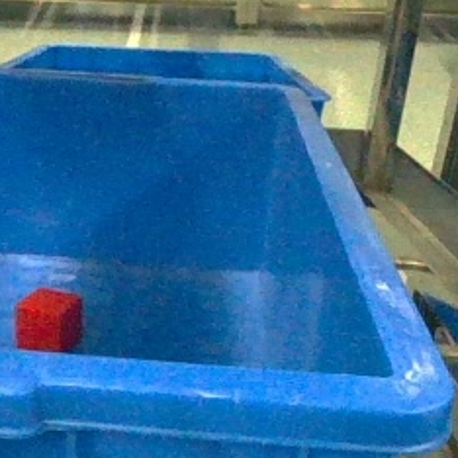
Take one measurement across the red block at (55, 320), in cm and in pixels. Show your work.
Actual span ≈ 4.5 cm
Edge pixels: (16, 320), (81, 320)
Apparent span = 81 - 16 = 65 px
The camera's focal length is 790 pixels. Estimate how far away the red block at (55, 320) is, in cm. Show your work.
Distance from the camera = focal length * actual span / apparent span = 790 * 4.5 / 65 = 54.7 cm
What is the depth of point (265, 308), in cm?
62.9
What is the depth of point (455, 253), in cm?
85.5
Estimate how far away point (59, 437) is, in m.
0.22
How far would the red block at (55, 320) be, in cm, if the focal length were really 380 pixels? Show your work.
Distance from the camera = focal length * actual span / apparent span = 380 * 4.5 / 65 = 26.3 cm
